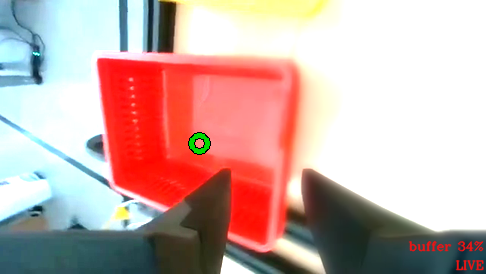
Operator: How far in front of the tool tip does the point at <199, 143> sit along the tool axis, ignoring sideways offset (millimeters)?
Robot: Around 127 millimetres forward.
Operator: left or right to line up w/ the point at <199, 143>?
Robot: I'd say left.
